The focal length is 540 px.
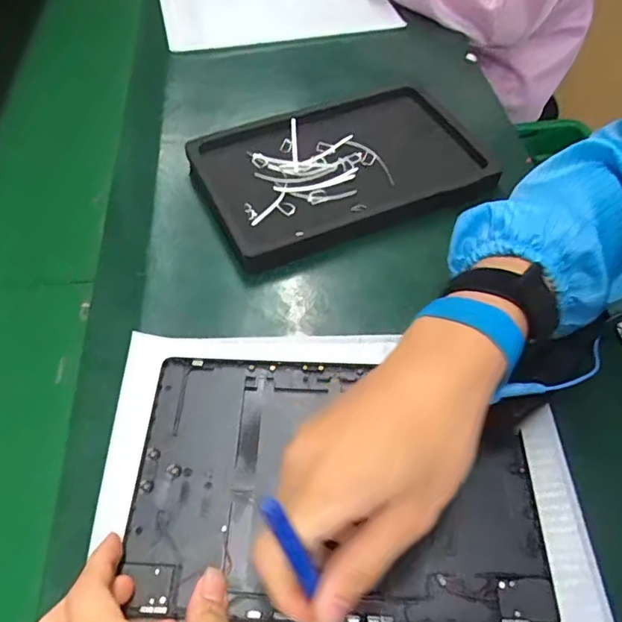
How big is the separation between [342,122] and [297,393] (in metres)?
0.264

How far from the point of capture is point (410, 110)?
0.510 metres

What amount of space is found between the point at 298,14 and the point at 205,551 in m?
0.613

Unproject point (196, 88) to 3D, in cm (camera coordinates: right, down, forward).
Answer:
(-11.8, -22.9, 55.1)

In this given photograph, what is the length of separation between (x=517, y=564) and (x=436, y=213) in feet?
0.856

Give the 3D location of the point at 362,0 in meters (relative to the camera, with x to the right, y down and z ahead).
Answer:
(0.065, -0.398, 0.686)

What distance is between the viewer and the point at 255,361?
0.368 m

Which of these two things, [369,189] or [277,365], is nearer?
[277,365]

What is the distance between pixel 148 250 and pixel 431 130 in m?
0.282

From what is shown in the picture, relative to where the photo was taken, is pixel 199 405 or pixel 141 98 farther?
pixel 141 98

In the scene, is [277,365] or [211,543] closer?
[211,543]

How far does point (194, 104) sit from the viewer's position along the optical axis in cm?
54.2

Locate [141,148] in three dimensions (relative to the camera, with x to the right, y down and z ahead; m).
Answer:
(-0.163, -0.157, 0.516)

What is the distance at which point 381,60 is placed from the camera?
1.984 ft

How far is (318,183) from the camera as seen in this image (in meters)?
0.458

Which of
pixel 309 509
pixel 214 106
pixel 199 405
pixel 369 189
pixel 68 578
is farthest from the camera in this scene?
pixel 214 106

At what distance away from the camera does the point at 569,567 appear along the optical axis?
29.8 centimetres

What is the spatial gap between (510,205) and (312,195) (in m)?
0.183

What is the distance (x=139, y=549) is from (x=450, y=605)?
0.173 m

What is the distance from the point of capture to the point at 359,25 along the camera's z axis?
0.678 meters

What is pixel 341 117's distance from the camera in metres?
0.491

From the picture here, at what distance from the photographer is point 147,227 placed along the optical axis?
45.2 centimetres

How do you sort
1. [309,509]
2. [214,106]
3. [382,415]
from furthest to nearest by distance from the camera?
1. [214,106]
2. [382,415]
3. [309,509]
